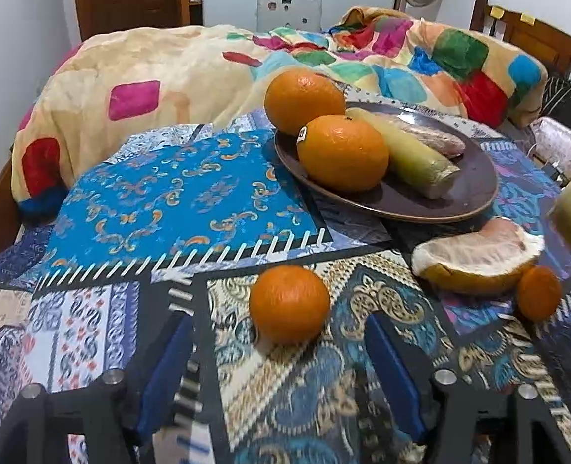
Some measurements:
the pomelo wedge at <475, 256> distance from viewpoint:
15 cm
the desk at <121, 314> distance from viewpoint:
14 cm
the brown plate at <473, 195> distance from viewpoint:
20 cm
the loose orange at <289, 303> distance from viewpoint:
12 cm
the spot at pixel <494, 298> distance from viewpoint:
15 cm
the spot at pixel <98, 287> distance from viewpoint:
16 cm
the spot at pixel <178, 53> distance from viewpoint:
57 cm
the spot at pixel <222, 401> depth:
12 cm
